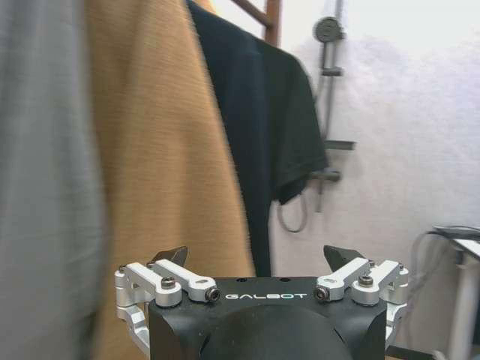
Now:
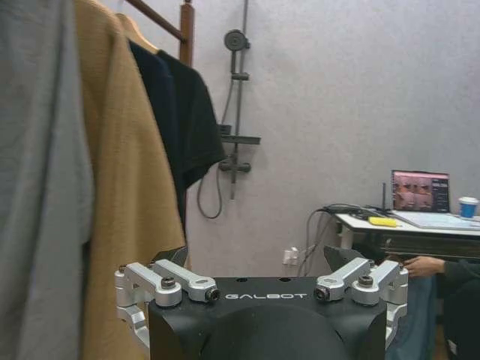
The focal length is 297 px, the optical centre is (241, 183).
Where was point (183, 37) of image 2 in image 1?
[268, 22]
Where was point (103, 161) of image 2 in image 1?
[126, 174]
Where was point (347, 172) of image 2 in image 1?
[471, 186]
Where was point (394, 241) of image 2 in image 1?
out of view
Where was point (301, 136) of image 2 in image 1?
[406, 139]
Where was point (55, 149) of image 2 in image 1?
[23, 153]
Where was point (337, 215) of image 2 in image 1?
[457, 241]
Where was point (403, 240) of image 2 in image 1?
out of view
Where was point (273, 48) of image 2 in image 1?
[372, 36]
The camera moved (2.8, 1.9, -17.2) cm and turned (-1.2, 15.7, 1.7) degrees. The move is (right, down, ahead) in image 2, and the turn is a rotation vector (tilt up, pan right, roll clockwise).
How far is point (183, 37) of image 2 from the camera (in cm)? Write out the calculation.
Match in image 1: (268, 22)
Lens distortion: small
Without the rotation = (268, 22) rotated by (1.2, -15.7, -1.7) degrees = (181, 12)
Parallax in y = 12 - 37 = -25 px
Pixels from centre = 12 - 183 = -171 px
Depth = (focal length * move down - pixels from centre * move ahead) / parallax = (297 * 1.9 - (-171) * (-17.2)) / (-25) = (564.3 - 2941.2) / (-25) = -2376.9 / (-25) = 95.1 cm
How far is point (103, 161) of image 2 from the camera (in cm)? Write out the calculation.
Match in image 1: (126, 174)
Lens distortion: small
Without the rotation = (126, 174) rotated by (1.2, -15.7, -1.7) degrees = (18, 171)
Parallax in x = 18 - 103 = -85 px
Pixels from centre = 18 - 241 = -223 px
Depth = (focal length * move right - pixels from centre * move ahead) / parallax = (297 * 2.8 - (-223) * (-17.2)) / (-85) = (831.6 - 3835.6) / (-85) = -3004 / (-85) = 35.3 cm
